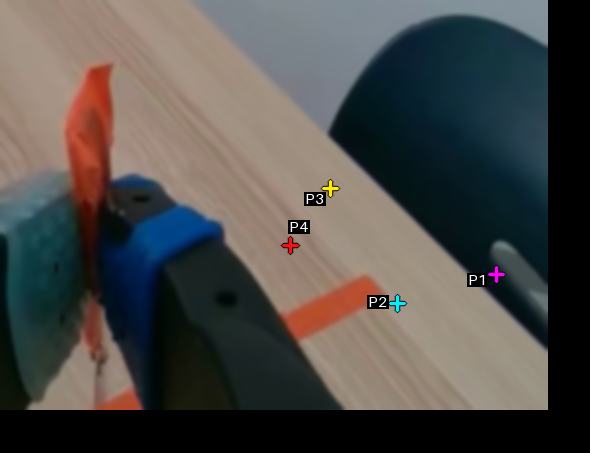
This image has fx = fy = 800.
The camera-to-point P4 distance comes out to fifty-five centimetres.
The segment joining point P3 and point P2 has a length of ten centimetres.
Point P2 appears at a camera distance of fifty-three centimetres.
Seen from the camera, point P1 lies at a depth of sixty-seven centimetres.
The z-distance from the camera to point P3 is fifty-nine centimetres.
